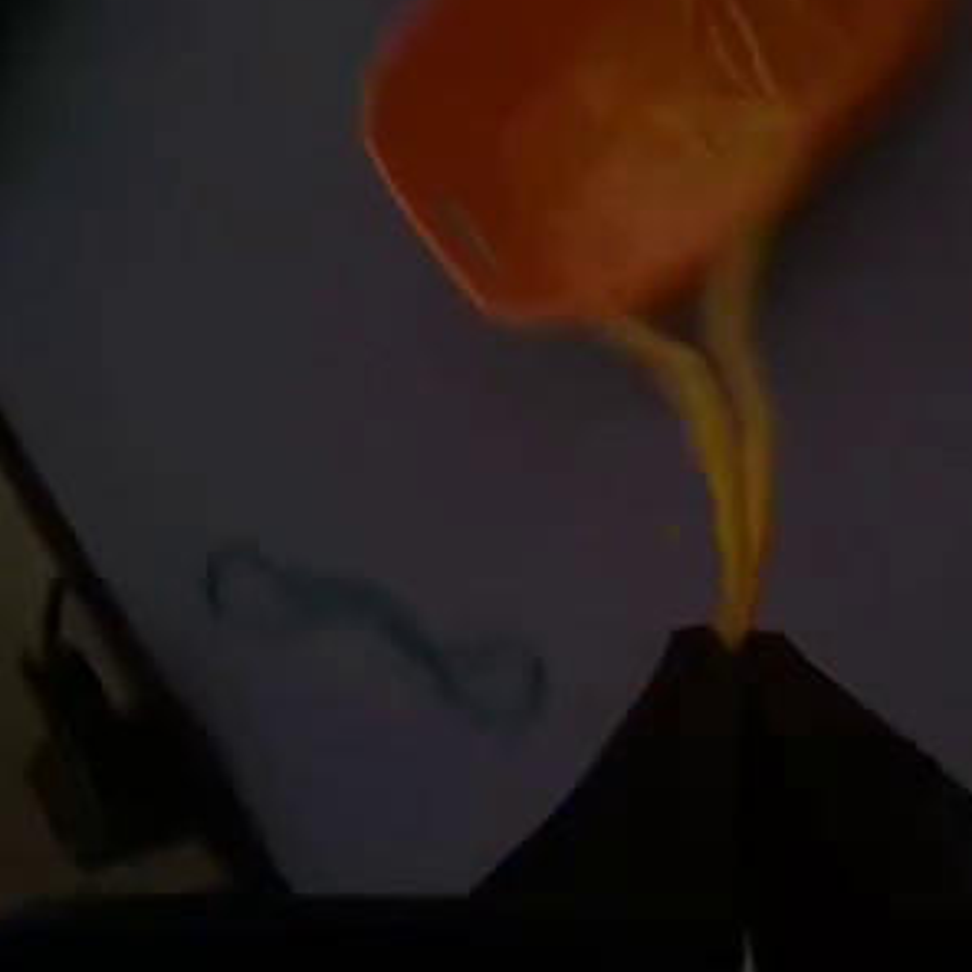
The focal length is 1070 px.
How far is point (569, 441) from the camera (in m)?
0.333
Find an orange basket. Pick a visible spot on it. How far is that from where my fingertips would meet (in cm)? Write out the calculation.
Where the fingertips would meet: at (741, 674), depth ~ 10.9 cm
Orange basket: at (645, 57), depth ~ 31.0 cm
Ahead = object depth - fingertip depth = 31.0 - 10.9 = 20.1 cm
Right of the fingertips ~ -0.9 cm
Down from the fingertips ~ -14.6 cm
Distance = sqrt(ahead**2 + right**2 + down**2) = sqrt(20.1**2 + (-0.9)**2 + (-14.6)**2) = 24.9 cm
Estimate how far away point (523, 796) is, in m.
0.331
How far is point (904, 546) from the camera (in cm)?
28.3
